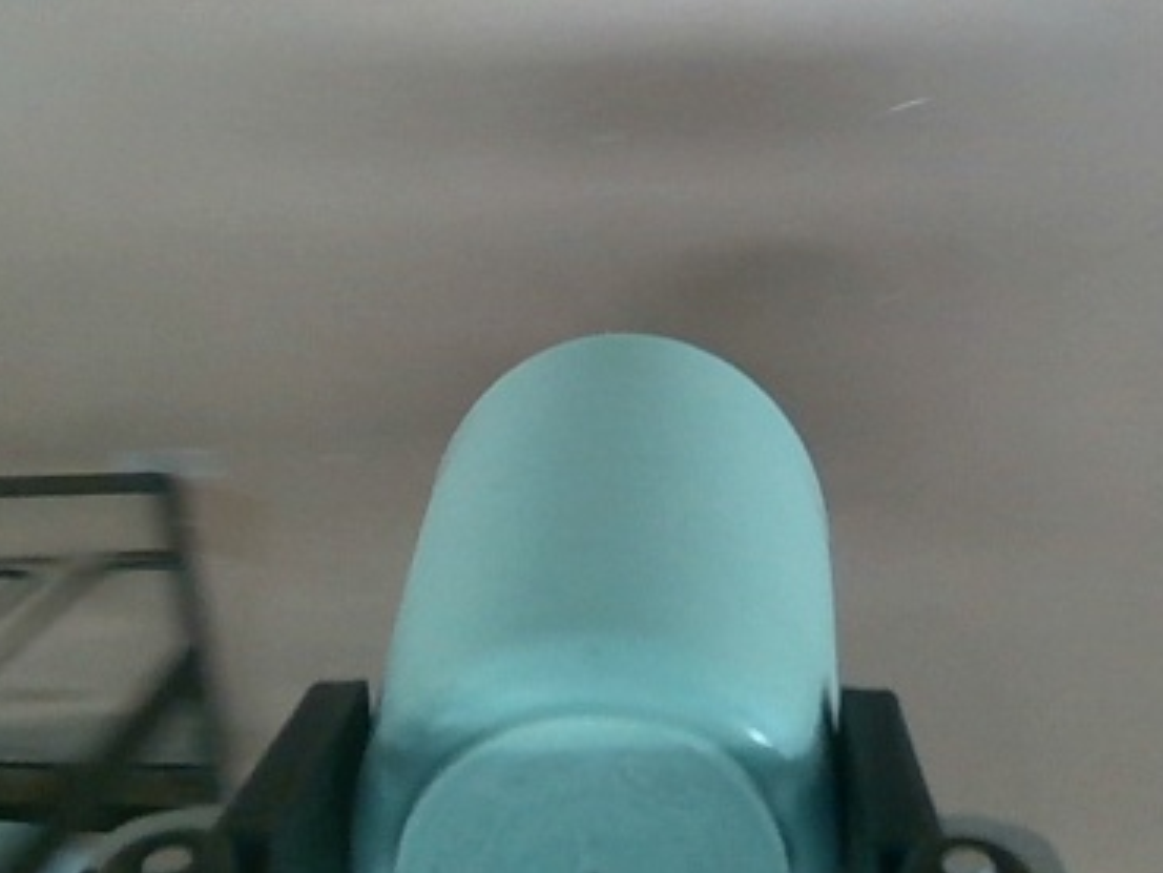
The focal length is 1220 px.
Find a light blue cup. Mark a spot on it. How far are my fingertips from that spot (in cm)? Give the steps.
Where the fingertips would meet: pixel (611, 748), depth ~ 16.4 cm
Light blue cup: pixel (597, 833), depth ~ 13.1 cm
Ahead = object depth - fingertip depth = 13.1 - 16.4 = -3.3 cm
Right of the fingertips ~ 0.1 cm
Down from the fingertips ~ -0.3 cm
Total distance = sqrt(ahead**2 + right**2 + down**2) = sqrt((-3.3)**2 + 0.1**2 + (-0.3)**2) = 3.3 cm
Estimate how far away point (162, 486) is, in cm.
39.1
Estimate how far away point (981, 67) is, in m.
0.351
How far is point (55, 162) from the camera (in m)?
0.365
